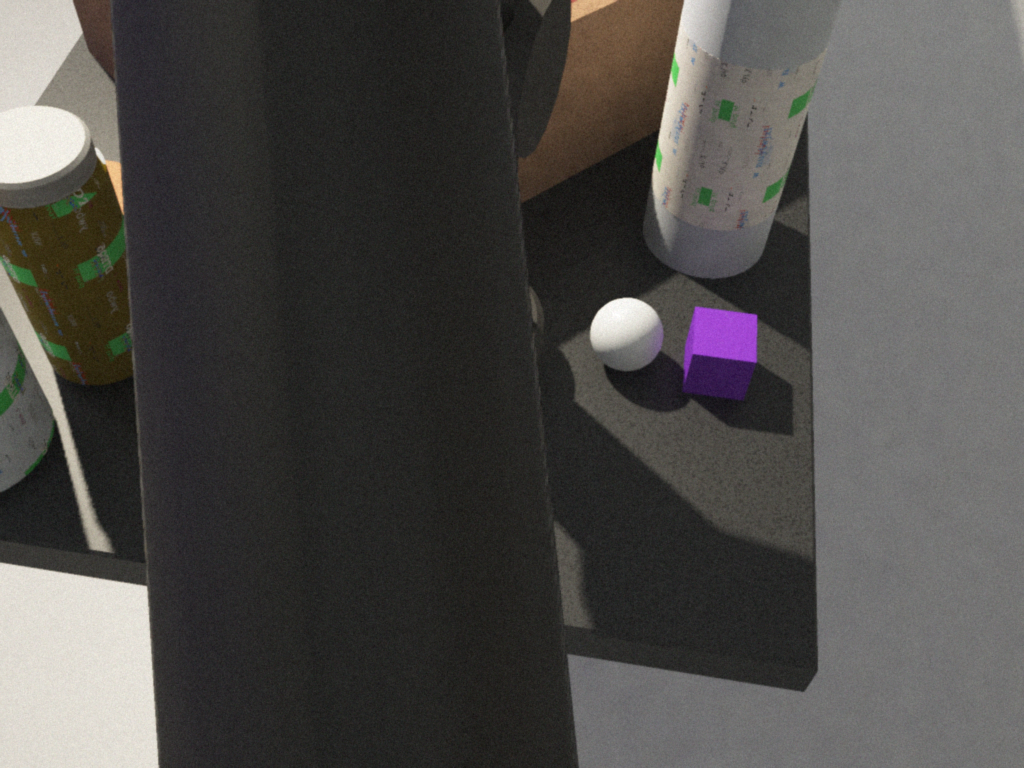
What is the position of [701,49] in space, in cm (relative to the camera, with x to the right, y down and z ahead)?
(9.4, -16.7, 54.3)

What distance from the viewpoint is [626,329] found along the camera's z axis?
1.899 ft

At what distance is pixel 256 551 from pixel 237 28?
5.9cm

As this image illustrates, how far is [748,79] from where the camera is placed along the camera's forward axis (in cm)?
54.0

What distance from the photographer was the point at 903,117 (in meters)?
1.867

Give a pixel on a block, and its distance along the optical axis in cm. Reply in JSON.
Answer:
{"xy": [720, 353], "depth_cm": 57.5}

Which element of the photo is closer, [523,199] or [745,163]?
[745,163]

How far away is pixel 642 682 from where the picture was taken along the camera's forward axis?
1.236 metres

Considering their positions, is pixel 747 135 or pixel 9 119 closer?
pixel 9 119

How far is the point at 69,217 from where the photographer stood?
49.3 cm

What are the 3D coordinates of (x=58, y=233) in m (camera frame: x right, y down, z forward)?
(-0.206, -0.068, 0.496)

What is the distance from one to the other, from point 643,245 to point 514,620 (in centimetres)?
56.1

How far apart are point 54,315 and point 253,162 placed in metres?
0.459

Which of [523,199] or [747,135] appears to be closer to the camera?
[747,135]

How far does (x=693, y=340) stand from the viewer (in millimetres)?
580

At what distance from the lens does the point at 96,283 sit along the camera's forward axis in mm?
528

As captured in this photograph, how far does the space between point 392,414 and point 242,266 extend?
2.4cm

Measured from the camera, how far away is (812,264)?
5.400 ft
